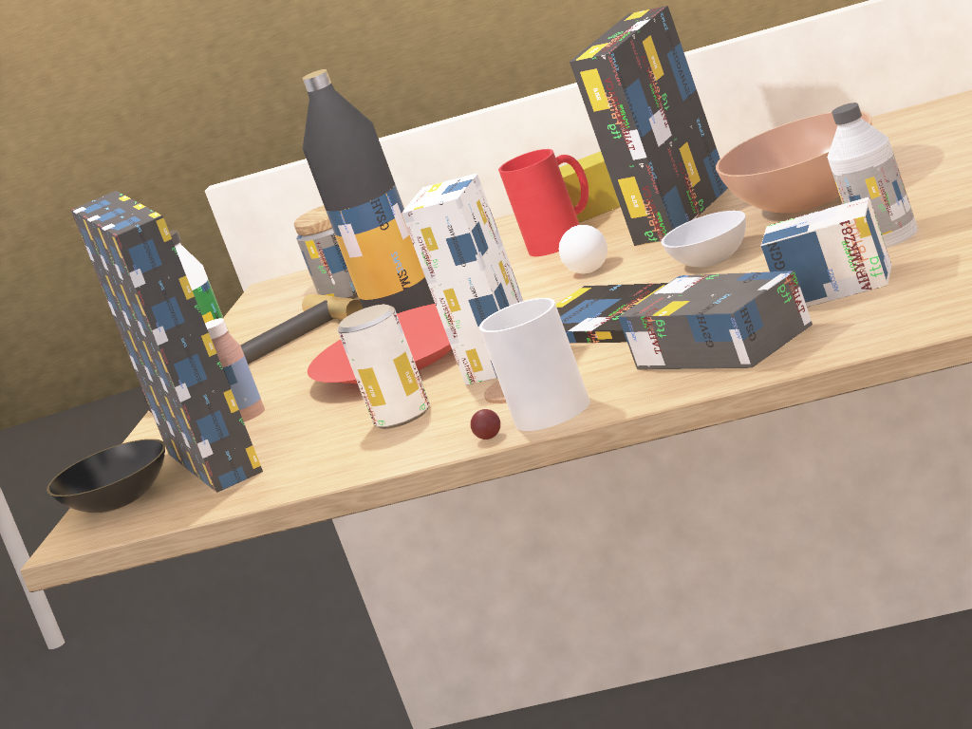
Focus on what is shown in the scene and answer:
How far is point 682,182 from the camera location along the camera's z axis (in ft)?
13.752

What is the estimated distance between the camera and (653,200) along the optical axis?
4.150 meters

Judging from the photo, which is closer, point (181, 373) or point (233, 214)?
point (181, 373)

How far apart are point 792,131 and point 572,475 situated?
658 mm

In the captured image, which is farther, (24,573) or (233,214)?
(233,214)

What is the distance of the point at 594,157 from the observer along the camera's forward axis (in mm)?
4385

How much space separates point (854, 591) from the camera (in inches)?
181.25

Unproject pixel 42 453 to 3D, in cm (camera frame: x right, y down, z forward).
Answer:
(-83.7, 16.7, 671.7)

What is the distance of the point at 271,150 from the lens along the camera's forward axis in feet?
22.116

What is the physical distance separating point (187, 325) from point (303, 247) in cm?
59.2

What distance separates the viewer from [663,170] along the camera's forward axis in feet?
13.636

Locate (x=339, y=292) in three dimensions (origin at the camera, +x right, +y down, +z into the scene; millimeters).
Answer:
(-181, -88, 4388)

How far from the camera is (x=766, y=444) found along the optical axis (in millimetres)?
4554

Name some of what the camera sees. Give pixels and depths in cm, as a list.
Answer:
- box (462, 266): 385.3 cm
- ball (583, 249): 411.7 cm

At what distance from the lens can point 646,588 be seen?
467.0 centimetres

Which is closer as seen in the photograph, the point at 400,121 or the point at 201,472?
the point at 201,472

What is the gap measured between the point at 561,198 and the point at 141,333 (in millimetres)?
635

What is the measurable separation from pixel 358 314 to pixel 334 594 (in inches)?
64.45
